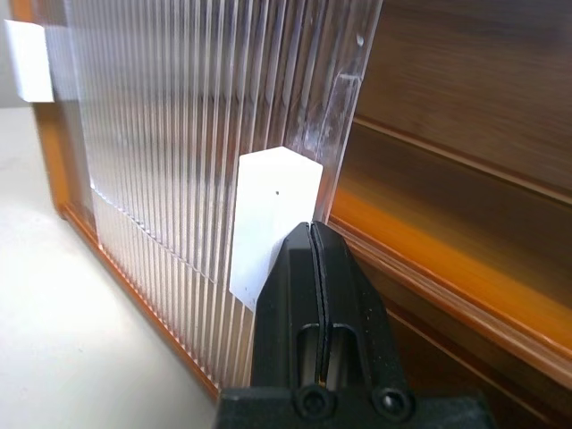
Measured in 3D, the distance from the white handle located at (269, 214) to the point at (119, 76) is 12.4cm.
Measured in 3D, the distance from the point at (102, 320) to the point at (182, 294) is 8.5cm.
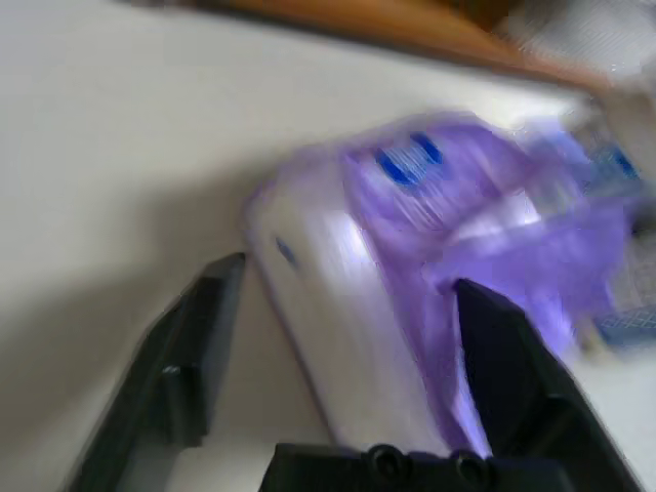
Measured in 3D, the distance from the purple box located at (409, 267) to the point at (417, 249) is 0.8cm.
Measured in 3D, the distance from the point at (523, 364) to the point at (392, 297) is 3.8cm.
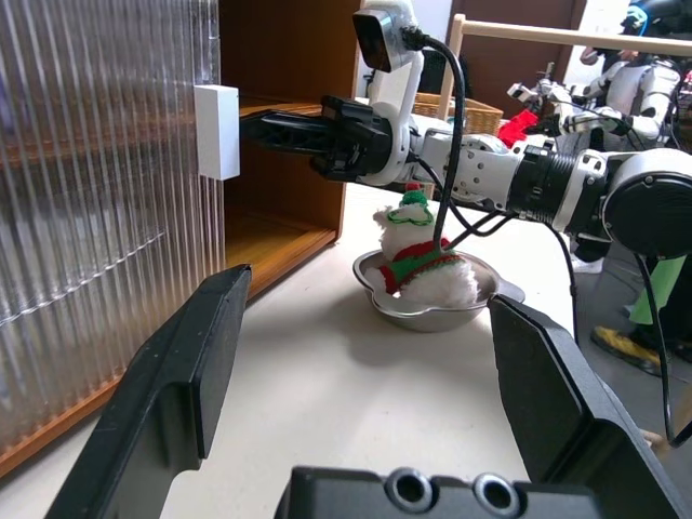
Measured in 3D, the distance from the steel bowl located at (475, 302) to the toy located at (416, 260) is 6.1cm.
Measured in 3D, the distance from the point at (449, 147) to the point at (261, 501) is 27.5cm.
